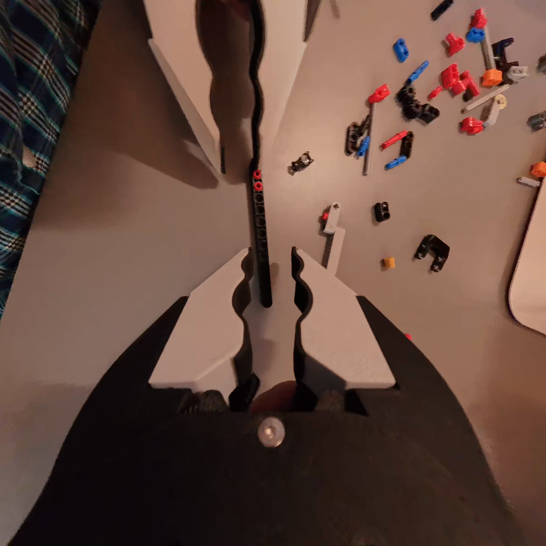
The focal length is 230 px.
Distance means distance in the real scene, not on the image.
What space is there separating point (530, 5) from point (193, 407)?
1.383 ft

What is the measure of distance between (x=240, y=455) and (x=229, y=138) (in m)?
0.174

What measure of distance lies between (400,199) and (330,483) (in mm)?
204

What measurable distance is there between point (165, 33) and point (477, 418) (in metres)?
0.356

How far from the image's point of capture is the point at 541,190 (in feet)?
0.729

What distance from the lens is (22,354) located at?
136 mm

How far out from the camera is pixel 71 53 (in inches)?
5.17

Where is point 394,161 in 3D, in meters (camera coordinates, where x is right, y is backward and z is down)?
(0.097, -0.183, -0.089)

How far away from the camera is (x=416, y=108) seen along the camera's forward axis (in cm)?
18.3

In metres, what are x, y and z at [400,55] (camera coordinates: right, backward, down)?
(0.102, -0.183, -0.174)

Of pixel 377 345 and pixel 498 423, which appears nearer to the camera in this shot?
pixel 377 345

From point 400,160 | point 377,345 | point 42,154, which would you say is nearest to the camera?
point 377,345

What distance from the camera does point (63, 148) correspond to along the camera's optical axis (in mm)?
138

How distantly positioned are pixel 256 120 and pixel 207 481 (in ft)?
0.500

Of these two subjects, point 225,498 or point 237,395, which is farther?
point 237,395

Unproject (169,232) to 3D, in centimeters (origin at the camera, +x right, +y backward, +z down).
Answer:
(-6.8, -15.3, -2.7)

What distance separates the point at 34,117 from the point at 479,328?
351mm

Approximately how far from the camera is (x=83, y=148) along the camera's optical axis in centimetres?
14.0

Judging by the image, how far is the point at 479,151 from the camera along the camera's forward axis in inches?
8.21

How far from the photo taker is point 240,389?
0.165 metres

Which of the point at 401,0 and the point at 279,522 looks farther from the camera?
the point at 401,0

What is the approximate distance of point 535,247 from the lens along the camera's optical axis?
22.2cm

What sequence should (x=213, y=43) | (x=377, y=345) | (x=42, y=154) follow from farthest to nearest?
(x=213, y=43) → (x=42, y=154) → (x=377, y=345)
